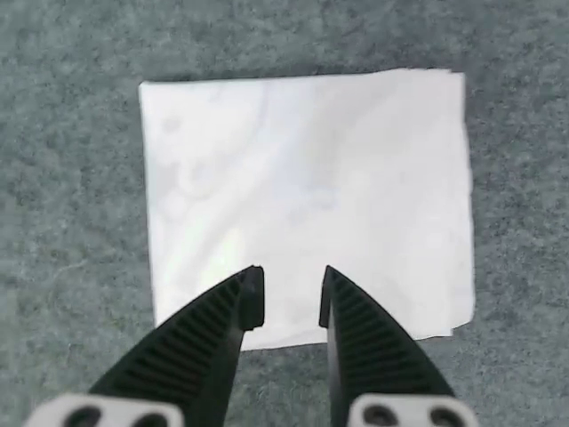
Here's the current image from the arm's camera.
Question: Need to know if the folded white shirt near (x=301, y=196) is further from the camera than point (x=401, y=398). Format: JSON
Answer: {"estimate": true}

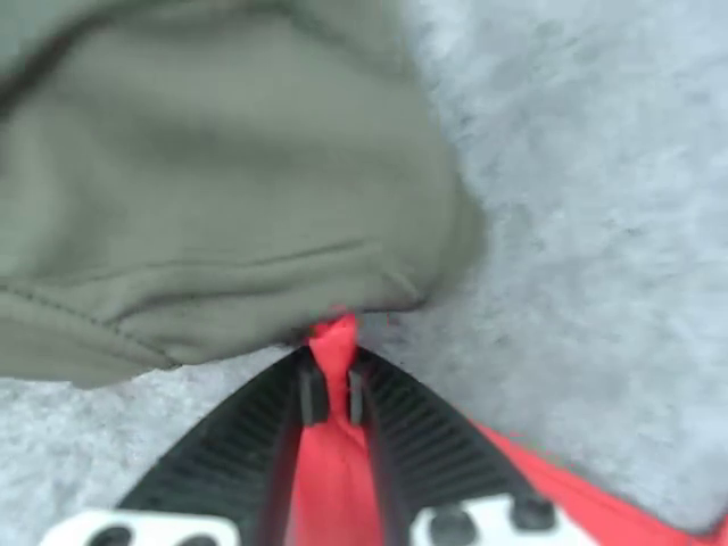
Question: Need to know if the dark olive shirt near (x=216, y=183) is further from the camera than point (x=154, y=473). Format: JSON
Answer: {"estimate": true}

